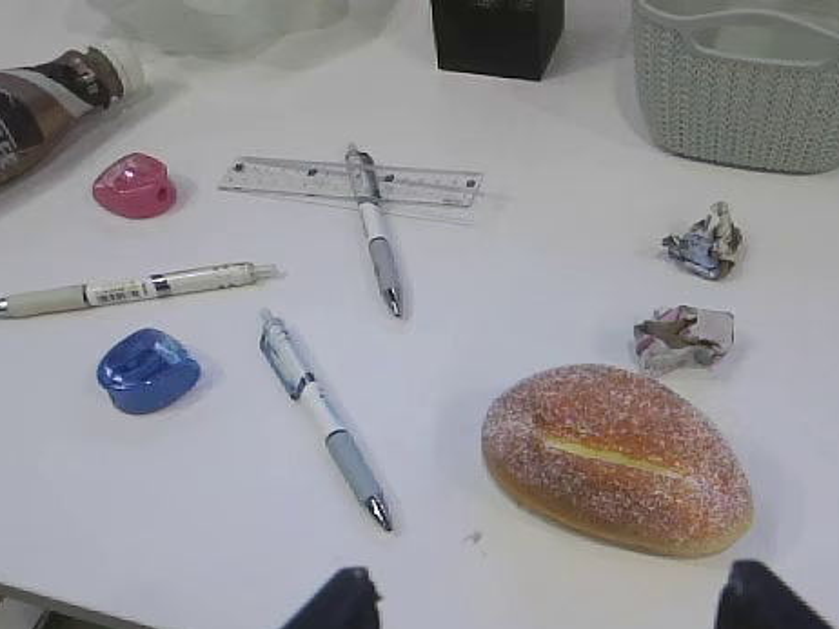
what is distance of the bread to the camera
~33.8 centimetres
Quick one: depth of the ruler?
~52.7 centimetres
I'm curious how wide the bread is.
~6.5 centimetres
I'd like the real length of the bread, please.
~11.1 centimetres
